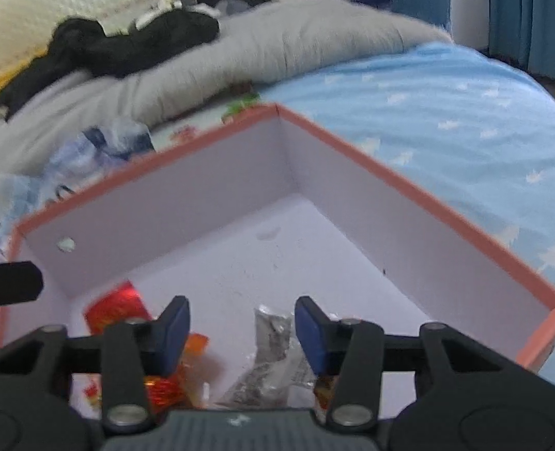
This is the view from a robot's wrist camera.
Query: Guess how far the light blue starred sheet at pixel (493,141) is from the lens. No need to be exact. Tell me briefly.
Result: It's 45 cm away.
Query: Estimate the distance between the camera and the surface at (404,72). No need to be exact. Tell me briefly.
Result: It's roughly 64 cm from the lens.
Query: The surface at (339,78) closer than the surface at (460,207)? Answer yes or no.
Result: No.
Query: distance from camera to the surface at (523,219)? No need to be exact. Tell me briefly.
Result: 34 cm.
Query: Is the surface at (147,304) out past 50 cm from the camera? Answer yes or no.
Result: No.
Query: Camera-to-surface at (302,140) range? No need to be exact. Tell me briefly.
Result: 37 cm, roughly.
Query: Does the surface at (498,100) fall at a range of less than 20 cm from the camera? Answer yes or no.
Result: No.
